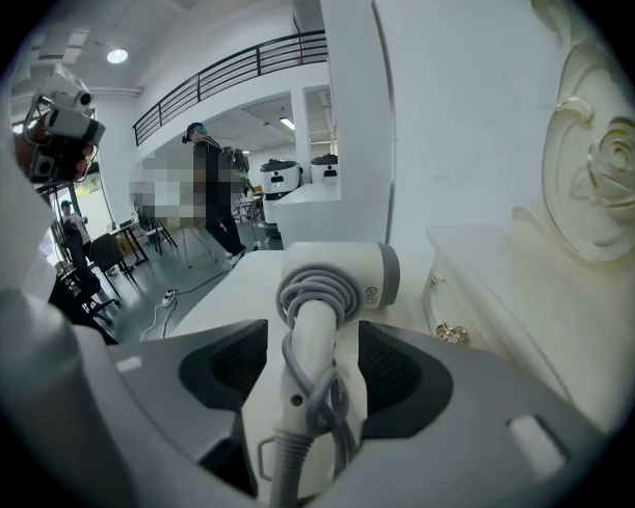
[request] Depth reading at point (454,238)?
(1) 25.4 centimetres
(2) 13.0 centimetres
(3) 6.6 centimetres
(4) 3.4 centimetres
[reply] (2)
[request] Depth reading at point (305,178)?
(1) 56.8 centimetres
(2) 117.8 centimetres
(3) 27.4 centimetres
(4) 244.4 centimetres
[reply] (4)
[request] Depth reading at the dryer seen at (335,282)?
(1) 22.3 centimetres
(2) 14.3 centimetres
[reply] (2)
[request] Depth reading at point (288,179)?
(1) 198.2 centimetres
(2) 400.0 centimetres
[reply] (1)
[request] Depth reading at point (271,264)?
(1) 28.8 centimetres
(2) 55.4 centimetres
[reply] (1)
[request] Depth reading at point (331,207)?
(1) 42.1 centimetres
(2) 11.8 centimetres
(3) 22.3 centimetres
(4) 79.4 centimetres
[reply] (4)
